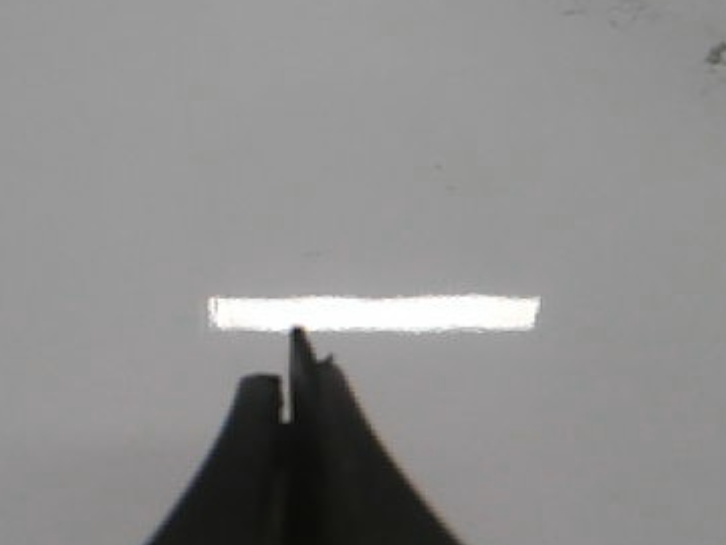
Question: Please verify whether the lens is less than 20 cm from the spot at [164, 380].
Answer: no

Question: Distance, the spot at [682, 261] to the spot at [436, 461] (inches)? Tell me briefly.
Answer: A string stretched from the spot at [682, 261] to the spot at [436, 461] would measure 4.2 in.

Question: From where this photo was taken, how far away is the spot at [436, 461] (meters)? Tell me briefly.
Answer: The depth of the spot at [436, 461] is 0.337 m.

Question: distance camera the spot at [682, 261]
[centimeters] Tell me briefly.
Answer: Along the camera's viewing axis, the spot at [682, 261] is 34.8 cm out.

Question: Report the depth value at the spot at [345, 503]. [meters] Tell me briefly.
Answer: The depth of the spot at [345, 503] is 0.085 m.

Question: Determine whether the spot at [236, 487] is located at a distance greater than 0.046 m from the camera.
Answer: yes

